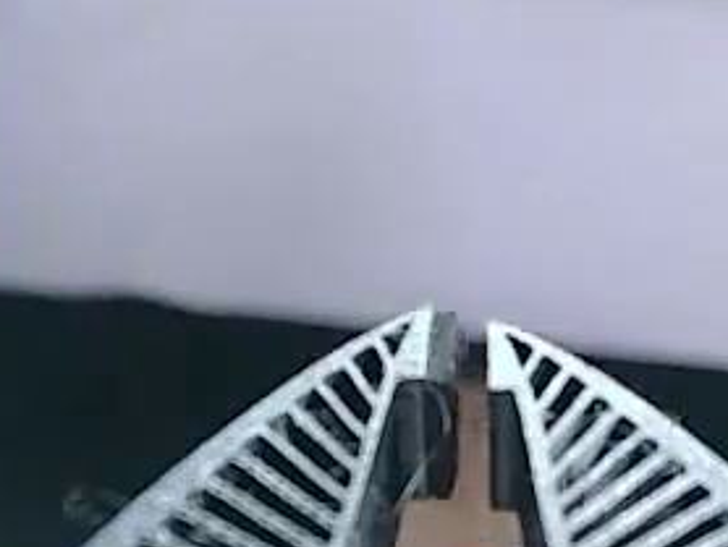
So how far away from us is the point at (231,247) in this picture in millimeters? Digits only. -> 622
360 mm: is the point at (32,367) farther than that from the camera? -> Yes.
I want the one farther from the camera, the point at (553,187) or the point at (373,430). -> point at (553,187)
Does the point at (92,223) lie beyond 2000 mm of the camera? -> No.
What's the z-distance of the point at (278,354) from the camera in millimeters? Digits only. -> 624
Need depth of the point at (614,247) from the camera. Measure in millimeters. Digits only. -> 563
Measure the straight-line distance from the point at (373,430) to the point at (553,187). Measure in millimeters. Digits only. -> 442
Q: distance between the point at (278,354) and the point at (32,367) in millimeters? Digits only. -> 123
